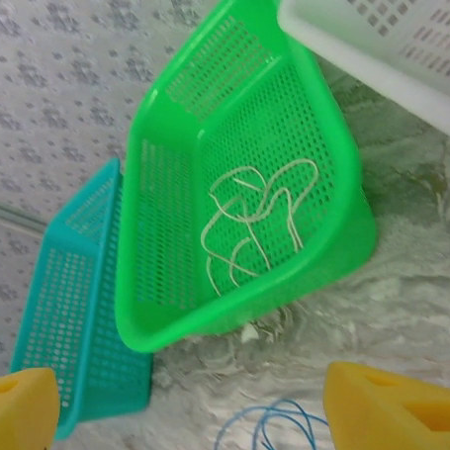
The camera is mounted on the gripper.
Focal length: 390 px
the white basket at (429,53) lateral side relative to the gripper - Right.
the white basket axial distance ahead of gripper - 0.272 meters.
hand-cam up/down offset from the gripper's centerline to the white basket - 0.075 meters up.
